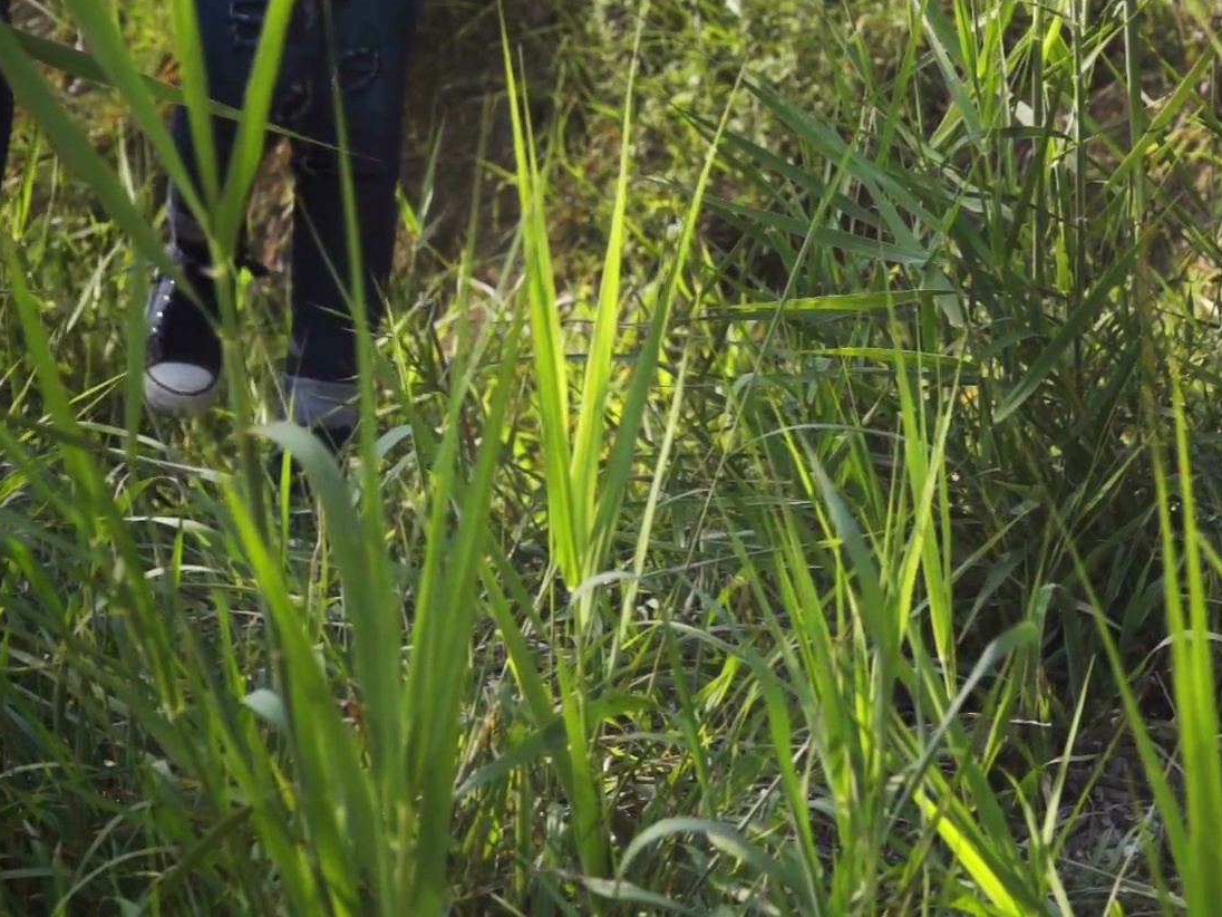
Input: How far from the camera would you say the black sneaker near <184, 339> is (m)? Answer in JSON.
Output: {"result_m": 3.63}
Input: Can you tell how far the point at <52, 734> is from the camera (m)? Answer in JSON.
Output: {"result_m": 2.62}
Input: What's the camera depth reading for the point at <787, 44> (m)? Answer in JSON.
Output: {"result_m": 4.45}
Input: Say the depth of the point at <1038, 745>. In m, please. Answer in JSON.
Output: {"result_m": 2.75}
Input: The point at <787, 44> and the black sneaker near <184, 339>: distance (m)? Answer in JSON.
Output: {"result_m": 1.16}
